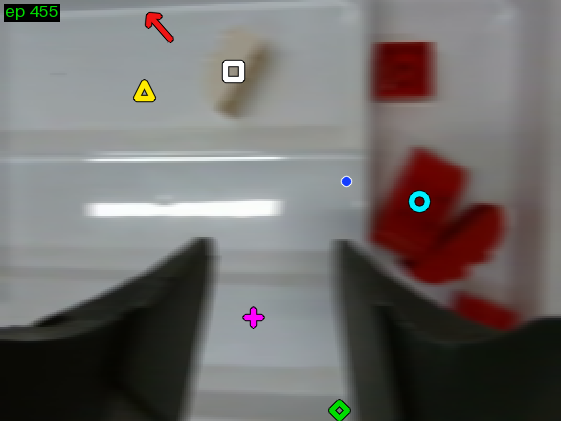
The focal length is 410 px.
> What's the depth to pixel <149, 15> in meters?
0.270 meters
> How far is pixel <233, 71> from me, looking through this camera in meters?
0.235 meters
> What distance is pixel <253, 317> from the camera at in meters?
0.273 meters
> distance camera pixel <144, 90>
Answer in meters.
0.273 meters
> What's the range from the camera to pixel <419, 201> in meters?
0.222 meters
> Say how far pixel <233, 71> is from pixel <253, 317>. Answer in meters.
0.156 meters
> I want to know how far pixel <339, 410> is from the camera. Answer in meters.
0.271 meters
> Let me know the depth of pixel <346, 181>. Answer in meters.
0.262 meters
